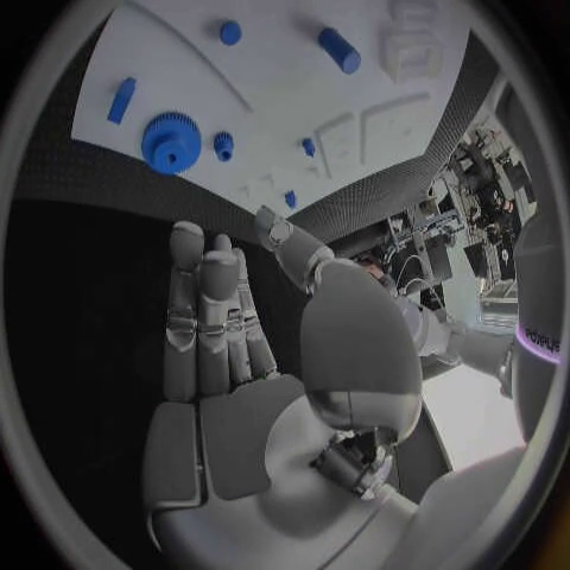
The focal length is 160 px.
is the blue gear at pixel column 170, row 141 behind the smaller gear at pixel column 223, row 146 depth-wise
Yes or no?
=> no
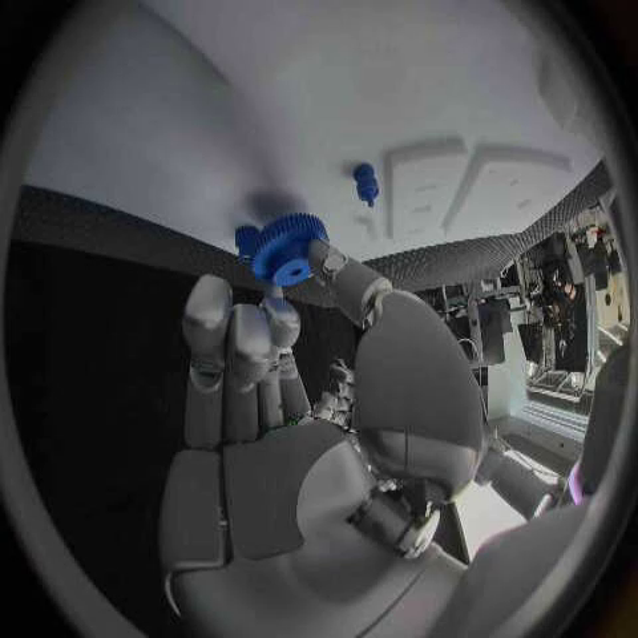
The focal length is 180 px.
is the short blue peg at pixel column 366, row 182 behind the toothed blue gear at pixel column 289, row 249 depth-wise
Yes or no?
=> no
